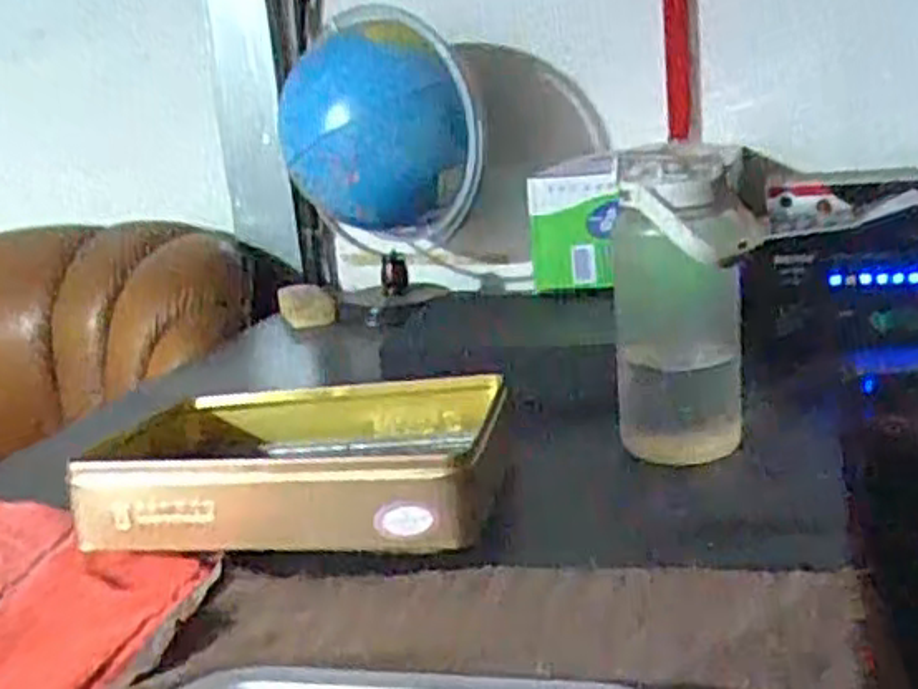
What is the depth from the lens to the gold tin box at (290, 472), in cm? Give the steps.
Edges: (67, 492), (507, 459)
True span parallel to the image plane ≈ 34.0 cm
Apparent span = √((507 − 67)² + (492 − 459)²) = 441 px
Focal length ≈ 980 px
Distance = focal length × true span ÷ apparent span = 980 × 34.0 ÷ 441 = 75.6 cm
